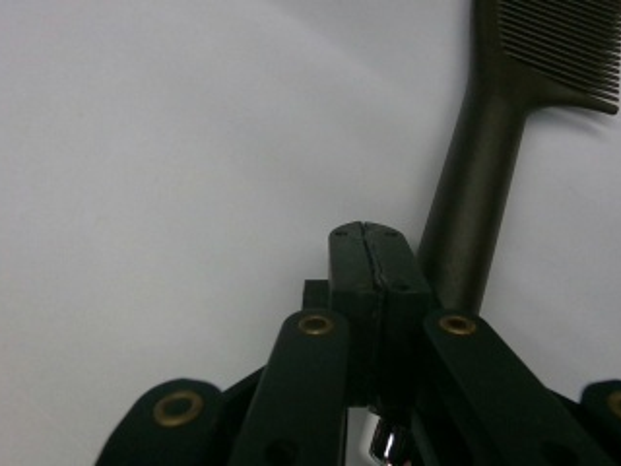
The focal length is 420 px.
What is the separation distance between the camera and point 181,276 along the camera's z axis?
4.81 inches

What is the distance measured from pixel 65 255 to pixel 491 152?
4.97 inches

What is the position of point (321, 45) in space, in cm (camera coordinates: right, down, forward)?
(0.4, -6.2, 14.0)

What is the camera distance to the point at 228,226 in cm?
12.5

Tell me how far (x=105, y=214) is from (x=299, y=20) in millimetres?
89

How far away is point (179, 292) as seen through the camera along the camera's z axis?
0.397 feet

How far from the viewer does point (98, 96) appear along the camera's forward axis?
0.452 feet

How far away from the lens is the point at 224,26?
0.470 feet

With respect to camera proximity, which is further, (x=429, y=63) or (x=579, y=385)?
(x=429, y=63)

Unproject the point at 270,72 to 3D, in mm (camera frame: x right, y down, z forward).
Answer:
(-13, -52, 138)

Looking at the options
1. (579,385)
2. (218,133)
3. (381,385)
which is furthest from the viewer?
(218,133)

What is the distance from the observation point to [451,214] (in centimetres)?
11.4

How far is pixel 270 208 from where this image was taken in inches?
4.97

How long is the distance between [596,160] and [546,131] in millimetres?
18

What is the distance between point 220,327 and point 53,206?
0.063 meters

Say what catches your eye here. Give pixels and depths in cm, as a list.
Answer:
- dark brown comb (488,154): 11.6 cm

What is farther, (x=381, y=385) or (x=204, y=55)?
(x=204, y=55)

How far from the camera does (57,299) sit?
4.78 inches
